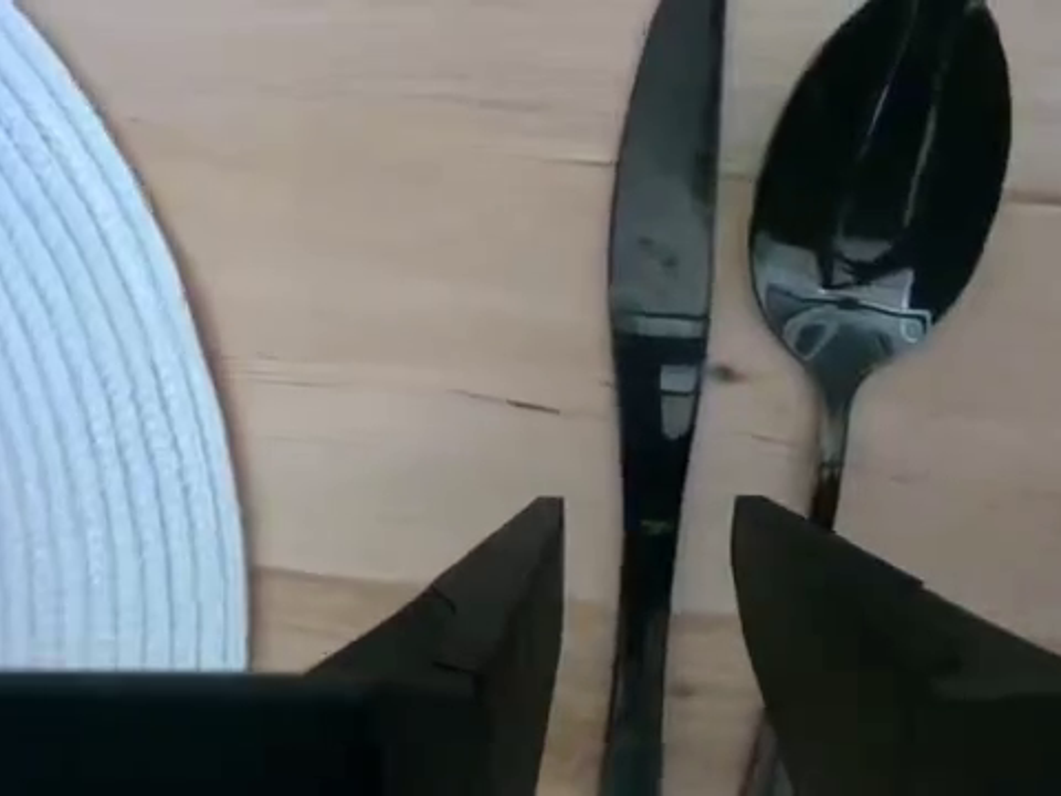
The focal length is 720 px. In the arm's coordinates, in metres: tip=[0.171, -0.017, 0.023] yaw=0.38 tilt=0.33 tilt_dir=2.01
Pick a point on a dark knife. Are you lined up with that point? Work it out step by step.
Dark knife: pixel (664, 288)
Spot straight below the gripper: (635, 490)
Offset right in the picture: about 0.005 m
Offset up in the picture: about 0.040 m
Picture right, in the arm's axes = (cos(yaw), sin(yaw)) = (cos(0.38), sin(0.38)) = (0.929, 0.371)
Picture up, in the arm's axes = (-sin(yaw), cos(yaw)) = (-0.371, 0.929)
Move = offset right * picture right + offset up * picture up = 0.005 * (0.929, 0.371) + 0.040 * (-0.371, 0.929) = (-0.010, 0.039) m
New position = tip + move = (0.171, -0.017) + (-0.010, 0.039) = (0.161, 0.022) m
Distance to move = sqrt((-0.010)^2 + 0.039^2) = 0.040 m
Lined up (within 0.02 m)? 0.040 >= 0.02, so no
